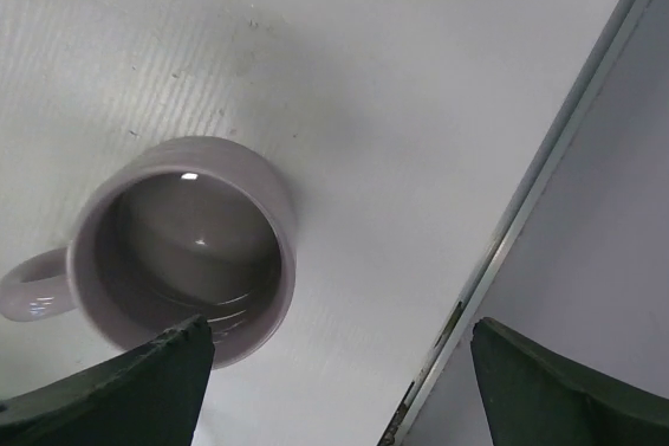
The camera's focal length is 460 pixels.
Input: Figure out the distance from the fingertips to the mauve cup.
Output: approx. 11.8cm
